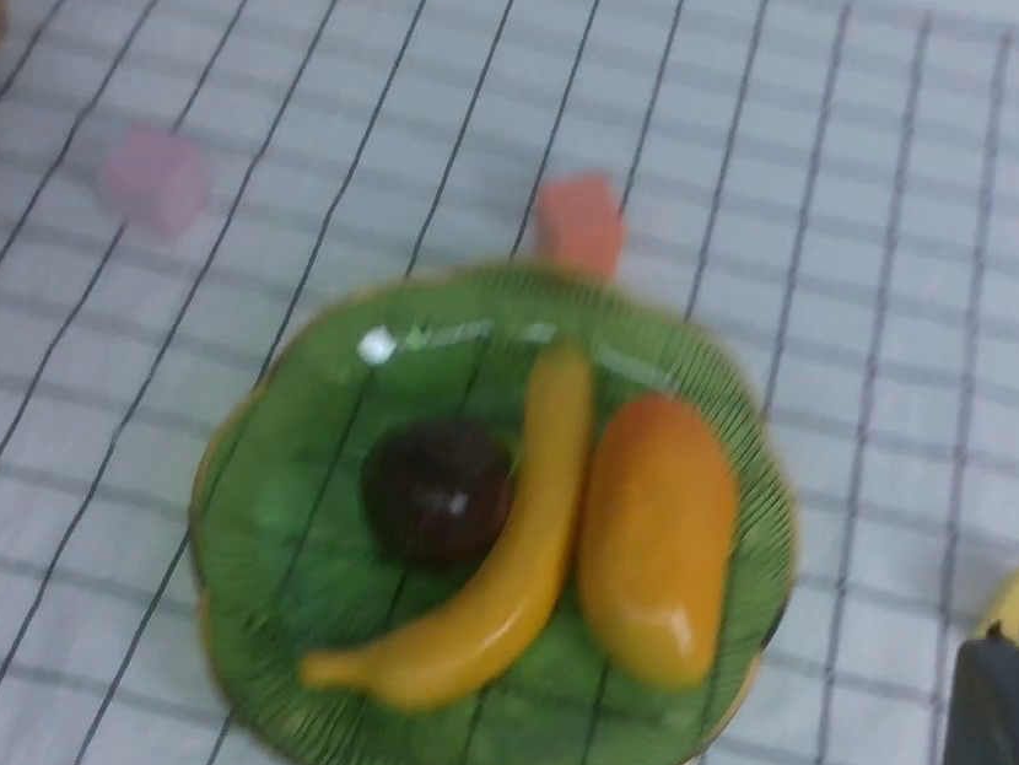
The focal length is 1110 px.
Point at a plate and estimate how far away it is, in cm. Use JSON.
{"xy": [566, 737], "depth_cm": 47.4}
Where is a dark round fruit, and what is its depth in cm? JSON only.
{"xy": [441, 467], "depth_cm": 45.6}
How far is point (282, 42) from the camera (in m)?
0.673
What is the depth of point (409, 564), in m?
0.476
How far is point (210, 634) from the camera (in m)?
0.460
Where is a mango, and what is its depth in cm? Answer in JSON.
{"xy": [658, 522], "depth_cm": 45.6}
